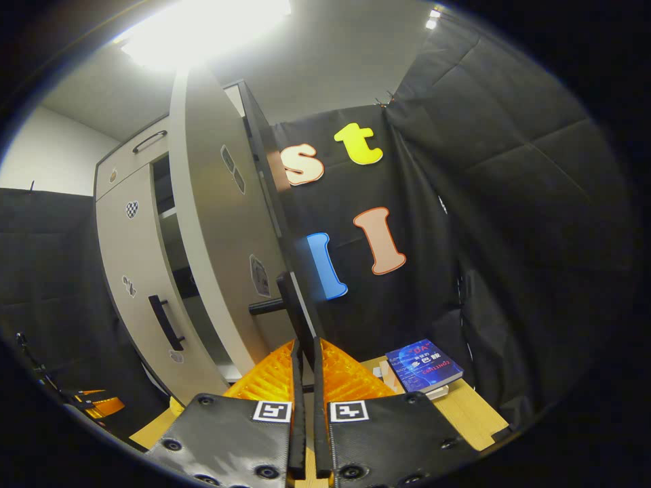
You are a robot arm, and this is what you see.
does the camera sit more than 50 inches from pixel (400, 333)
No
What's the depth to the book @ (424, 366)? (Unit: inches) Use a full sentence.
The distance from the camera to the book @ (424, 366) is 20.3 inches.
Along the viewing direction, how far away is pixel (288, 361)? (Unit: inches) Use a full sentence.
The z-distance from the camera to pixel (288, 361) is 4.0 inches.
What's the range from the camera to pixel (415, 104)? (Unit: inches) Use a full sentence.
Pixel (415, 104) is at a depth of 28.4 inches.
Less than 24 inches from the camera: is that where pixel (339, 225) is?
No
Work out how far pixel (433, 264) is from the camera's viewpoint. (Unit: inches) Use a full sentence.
In camera coordinates, pixel (433, 264) has a depth of 35.4 inches.
how about pixel (330, 266), is it farther than 80 inches from the camera
No
